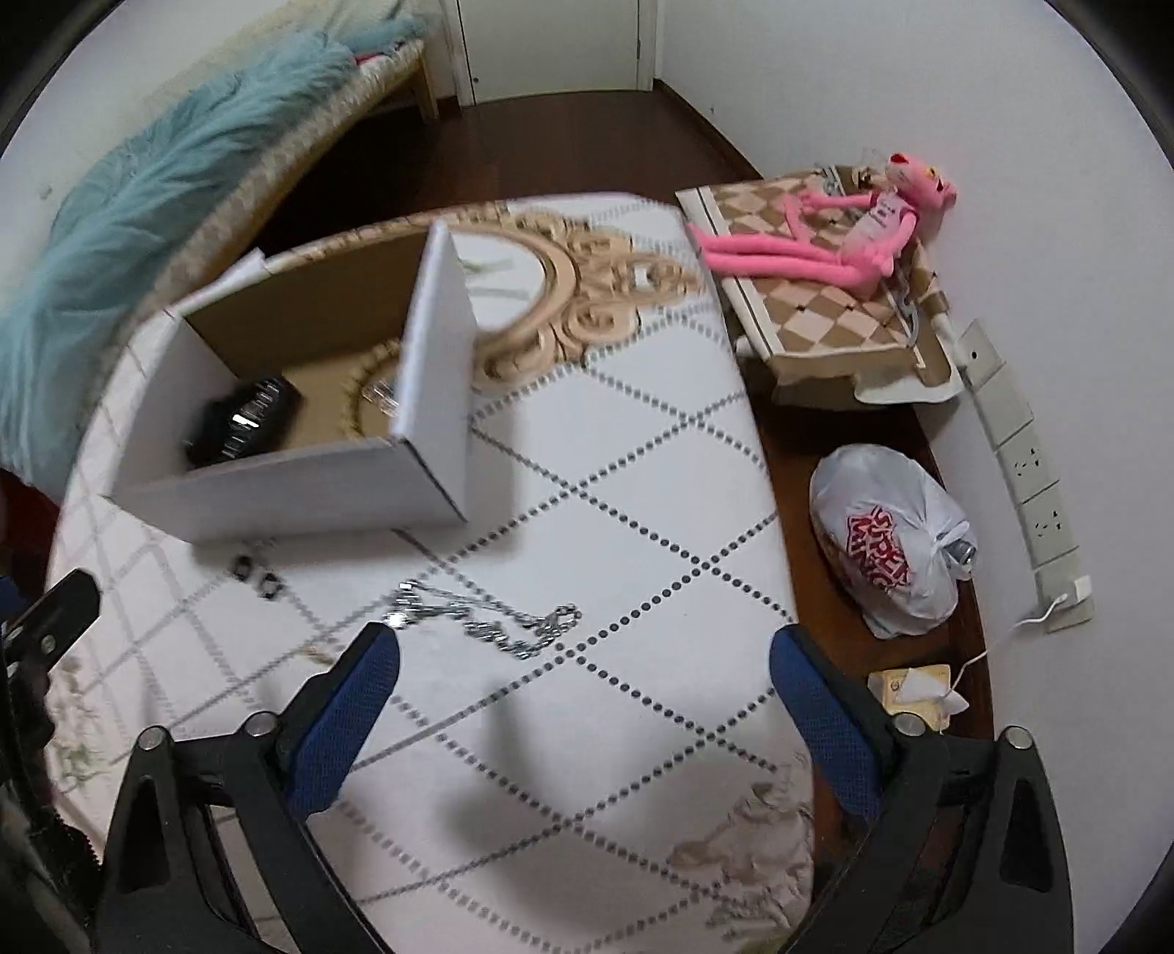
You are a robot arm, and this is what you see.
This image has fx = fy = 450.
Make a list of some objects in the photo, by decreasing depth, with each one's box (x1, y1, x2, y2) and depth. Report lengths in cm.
- pink panther plush toy: [690, 153, 957, 299], 44.1 cm
- white plastic bag: [810, 444, 975, 639], 43.6 cm
- white cardboard box: [109, 221, 476, 542], 20.6 cm
- small black earring: [230, 554, 254, 582], 18.1 cm
- silver chain necklace: [383, 580, 582, 660], 17.4 cm
- bed: [49, 194, 813, 954], 14.4 cm

